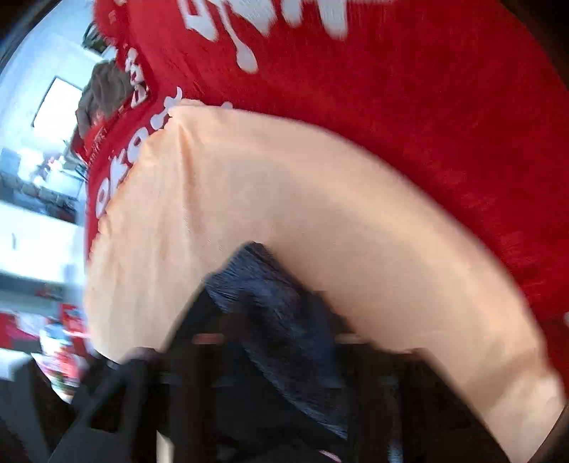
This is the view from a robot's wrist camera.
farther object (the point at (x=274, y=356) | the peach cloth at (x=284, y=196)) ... the peach cloth at (x=284, y=196)
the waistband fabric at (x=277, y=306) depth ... 142 mm
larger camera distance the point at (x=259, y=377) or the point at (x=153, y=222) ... the point at (x=153, y=222)
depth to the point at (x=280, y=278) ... 149 mm
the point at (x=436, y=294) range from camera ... 114 mm
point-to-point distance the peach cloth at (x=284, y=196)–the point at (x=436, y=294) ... 134 mm
